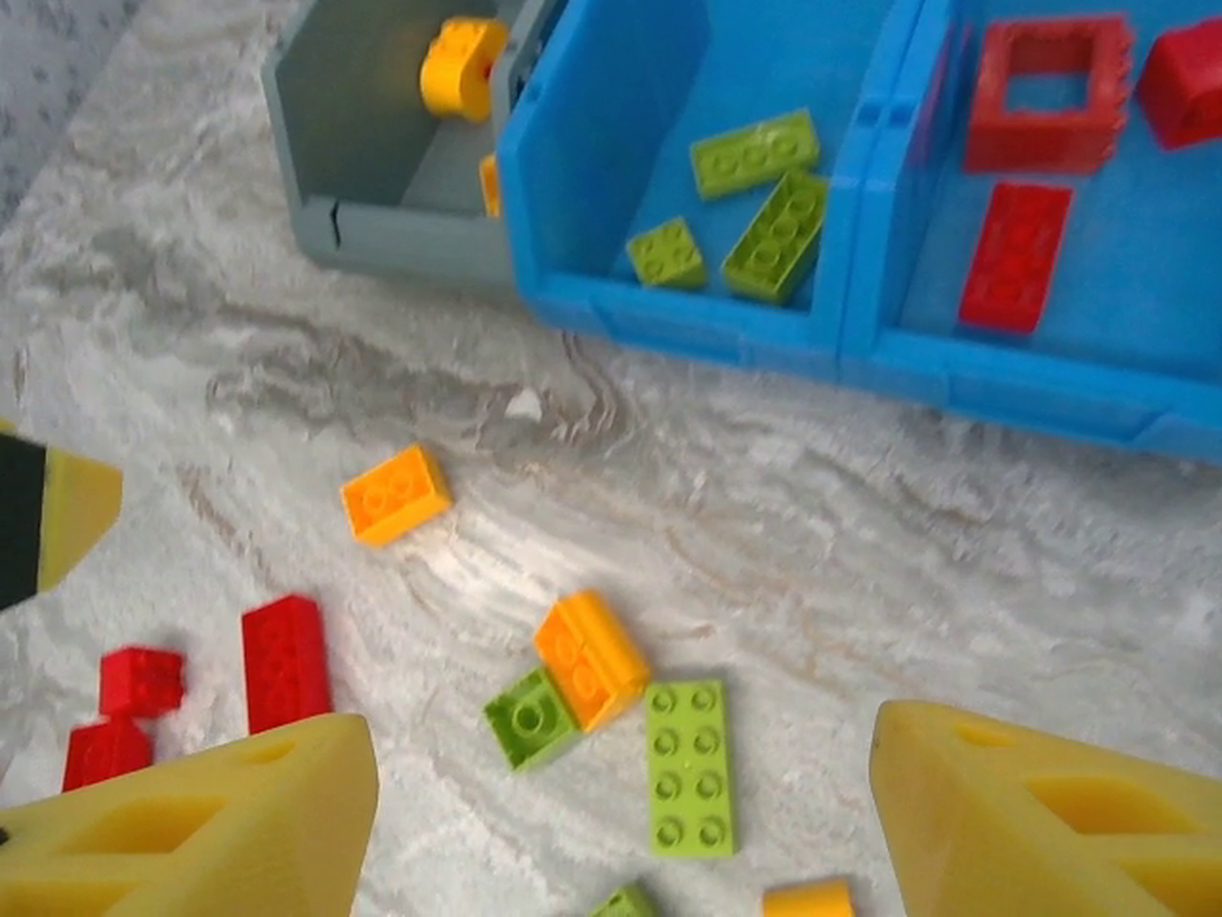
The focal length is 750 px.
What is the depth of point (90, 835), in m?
0.066
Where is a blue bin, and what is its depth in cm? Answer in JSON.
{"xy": [726, 335], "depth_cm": 31.7}
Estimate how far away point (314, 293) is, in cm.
47.4
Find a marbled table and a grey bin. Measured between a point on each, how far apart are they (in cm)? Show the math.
Marbled table: pixel (860, 516), depth ≈ 32.3 cm
Grey bin: pixel (354, 134), depth ≈ 42.2 cm
Offset across the image ≈ 33.0 cm
Depth offset = 42.2 - 32.3 = 9.9 cm
Straight-line distance = sqrt(offset across the image^2 + depth offset^2) = sqrt(33.0^2 + 9.9^2) = 34.5 cm
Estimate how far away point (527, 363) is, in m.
0.404
